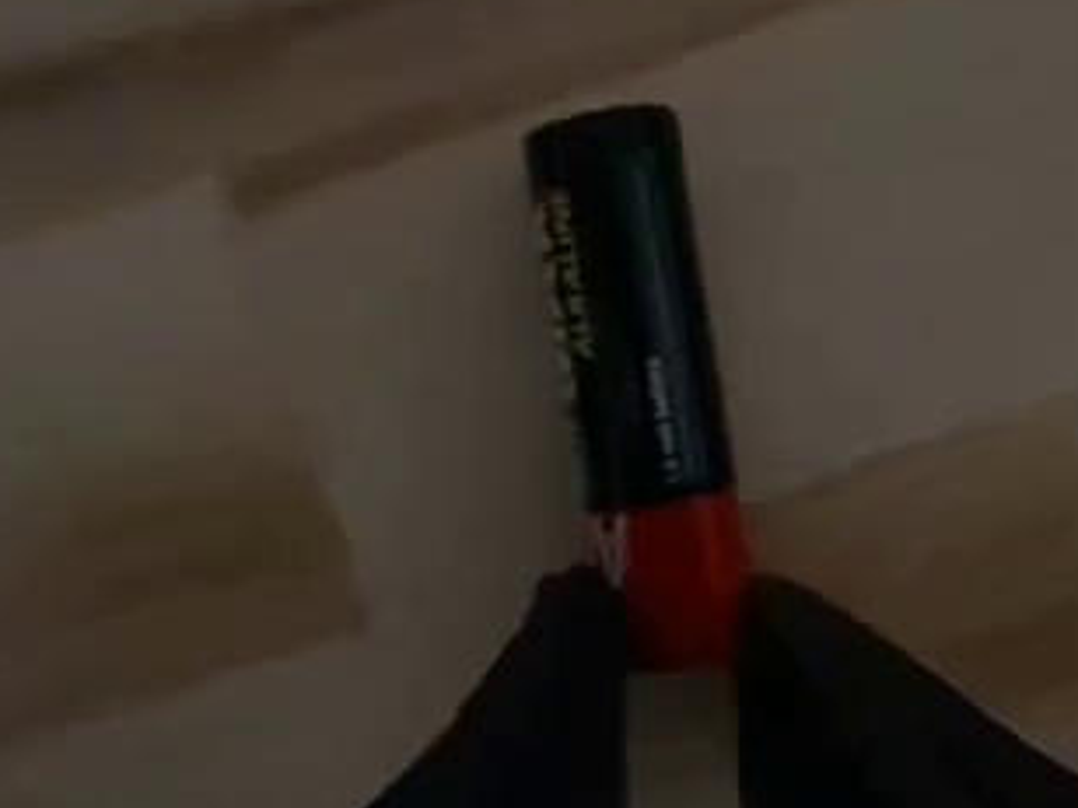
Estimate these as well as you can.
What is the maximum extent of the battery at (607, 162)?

around 48 millimeters

